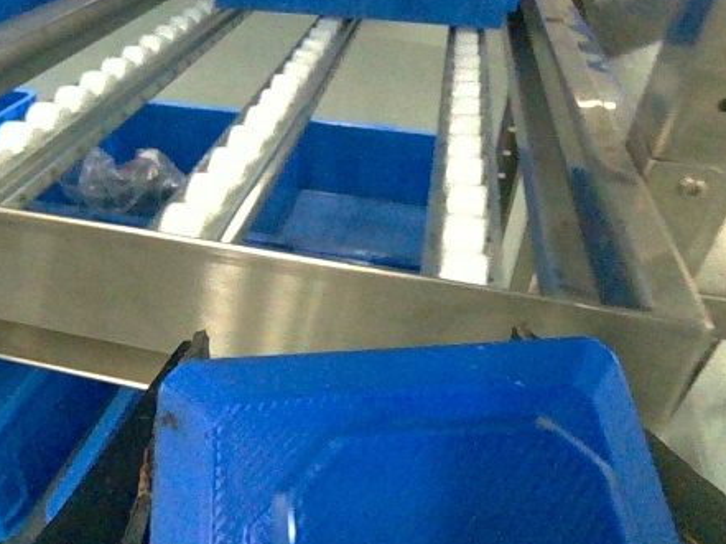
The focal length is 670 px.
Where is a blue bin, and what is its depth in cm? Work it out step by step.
Position in the image: (465, 467)
Endpoints: (155, 467), (652, 467)
Apparent size = 652 - 155 = 497 px
Real size: about 4.8 cm
Distance = focal length * real size / apparent size = 670 * 4.8 / 497 = 6.5 cm
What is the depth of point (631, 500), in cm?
6.0
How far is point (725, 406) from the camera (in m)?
1.291
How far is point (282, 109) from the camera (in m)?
0.505
